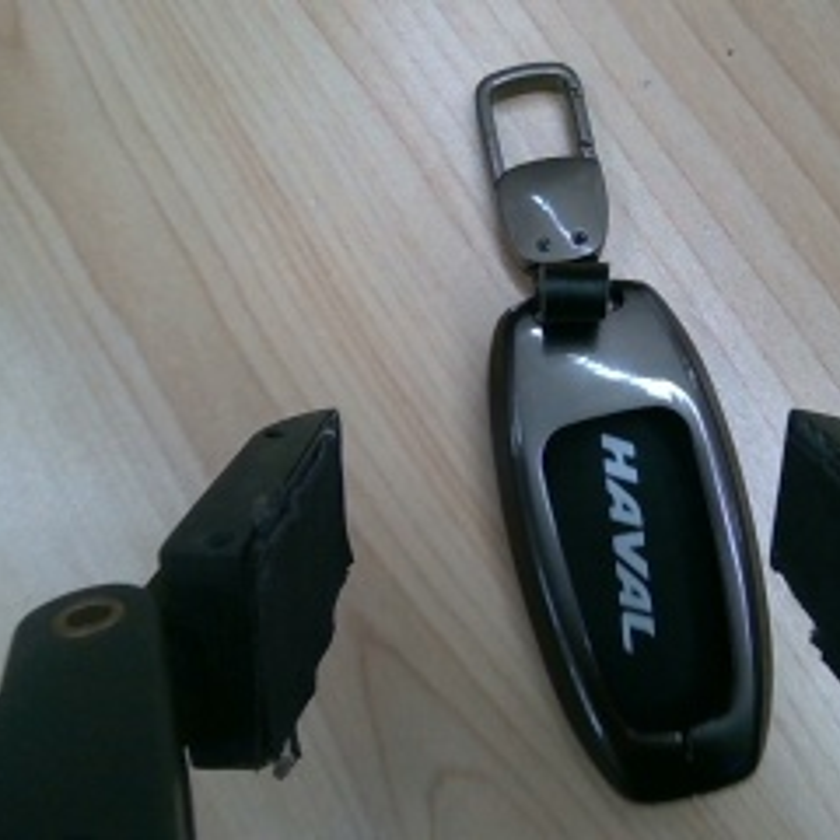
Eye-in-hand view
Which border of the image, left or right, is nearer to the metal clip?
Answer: right
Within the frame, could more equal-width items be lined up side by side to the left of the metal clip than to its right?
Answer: yes
